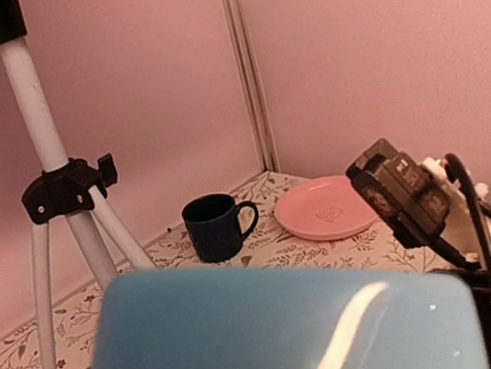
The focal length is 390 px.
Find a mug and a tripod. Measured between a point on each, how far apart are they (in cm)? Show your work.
Mug: pixel (216, 248), depth ≈ 62.1 cm
Tripod: pixel (69, 189), depth ≈ 24.1 cm
Difference in the image plane ≈ 12.3 cm
Depth difference = 62.1 - 24.1 = 38.0 cm
Distance = sqrt(difference in the image plane^2 + depth difference^2) = sqrt(12.3^2 + 38.0^2) = 39.9 cm
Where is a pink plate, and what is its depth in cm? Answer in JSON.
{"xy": [322, 209], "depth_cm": 69.2}
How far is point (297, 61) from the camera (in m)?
0.765
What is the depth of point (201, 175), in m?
0.834
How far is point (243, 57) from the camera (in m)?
0.844
